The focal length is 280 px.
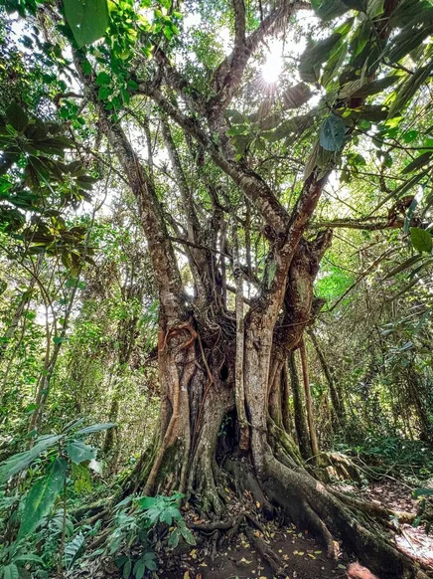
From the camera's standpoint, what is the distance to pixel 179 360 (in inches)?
122

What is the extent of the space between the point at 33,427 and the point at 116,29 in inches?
88.1

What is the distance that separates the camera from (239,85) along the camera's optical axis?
381 cm

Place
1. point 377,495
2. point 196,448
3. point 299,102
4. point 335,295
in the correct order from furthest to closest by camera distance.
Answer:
point 335,295 > point 377,495 > point 196,448 > point 299,102

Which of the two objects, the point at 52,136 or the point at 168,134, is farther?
the point at 168,134

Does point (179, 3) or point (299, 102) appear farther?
point (179, 3)

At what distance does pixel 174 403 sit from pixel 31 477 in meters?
1.43

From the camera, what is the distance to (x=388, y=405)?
5331 millimetres

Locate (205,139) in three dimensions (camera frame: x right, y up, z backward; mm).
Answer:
(-120, 1576, -3015)

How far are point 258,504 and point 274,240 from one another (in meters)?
2.50

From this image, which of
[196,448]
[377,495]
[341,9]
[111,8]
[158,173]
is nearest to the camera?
[341,9]

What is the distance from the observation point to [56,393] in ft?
16.2

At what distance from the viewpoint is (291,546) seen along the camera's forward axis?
216 cm

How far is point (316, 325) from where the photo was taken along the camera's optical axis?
507cm

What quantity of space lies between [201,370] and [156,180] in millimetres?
3416

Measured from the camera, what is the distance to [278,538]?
2.24 m

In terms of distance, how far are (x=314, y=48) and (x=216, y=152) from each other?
6.63 ft

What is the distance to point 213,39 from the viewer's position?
14.5ft

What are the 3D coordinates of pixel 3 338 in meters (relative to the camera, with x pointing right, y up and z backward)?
(-1.75, -0.41, -2.32)

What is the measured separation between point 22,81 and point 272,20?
9.66 feet

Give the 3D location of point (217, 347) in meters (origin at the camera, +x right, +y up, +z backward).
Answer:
(0.02, -0.68, -3.29)

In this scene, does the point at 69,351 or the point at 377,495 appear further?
the point at 69,351

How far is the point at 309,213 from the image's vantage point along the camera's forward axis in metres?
2.54
